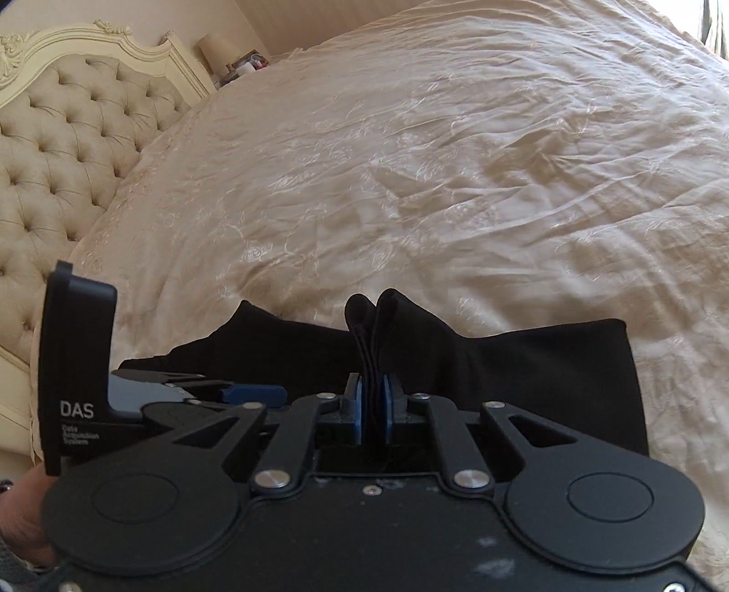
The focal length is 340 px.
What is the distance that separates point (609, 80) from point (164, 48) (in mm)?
1862

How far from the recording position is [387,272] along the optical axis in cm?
34.5

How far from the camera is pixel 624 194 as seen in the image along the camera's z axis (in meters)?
0.27

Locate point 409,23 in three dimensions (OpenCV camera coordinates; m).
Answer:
(0.125, -0.982, 0.914)

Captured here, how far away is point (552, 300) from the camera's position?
0.839 ft

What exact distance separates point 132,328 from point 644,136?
2.853 ft

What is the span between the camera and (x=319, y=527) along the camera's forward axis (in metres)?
0.04

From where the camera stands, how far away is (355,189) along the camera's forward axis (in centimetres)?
42.8

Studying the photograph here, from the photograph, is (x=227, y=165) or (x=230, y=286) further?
(x=227, y=165)

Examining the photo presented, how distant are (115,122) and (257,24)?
168.1cm

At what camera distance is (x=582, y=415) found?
17.4 centimetres

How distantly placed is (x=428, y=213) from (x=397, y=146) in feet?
0.50

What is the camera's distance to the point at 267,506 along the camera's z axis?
0.159 ft

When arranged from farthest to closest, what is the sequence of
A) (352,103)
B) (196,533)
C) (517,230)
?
(352,103)
(517,230)
(196,533)

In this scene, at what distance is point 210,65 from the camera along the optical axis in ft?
4.86

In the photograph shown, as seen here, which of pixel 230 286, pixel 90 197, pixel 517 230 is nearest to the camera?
pixel 517 230

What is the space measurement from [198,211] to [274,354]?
18.80 inches

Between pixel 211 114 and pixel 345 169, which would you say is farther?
pixel 211 114

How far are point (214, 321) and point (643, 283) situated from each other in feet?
1.58

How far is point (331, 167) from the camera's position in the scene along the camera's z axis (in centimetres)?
49.6

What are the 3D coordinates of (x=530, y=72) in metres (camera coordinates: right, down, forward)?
(0.273, -0.397, 0.454)

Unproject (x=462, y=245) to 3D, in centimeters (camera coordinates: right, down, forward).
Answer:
(8.5, -5.2, 32.2)

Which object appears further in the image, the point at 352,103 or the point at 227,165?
the point at 227,165
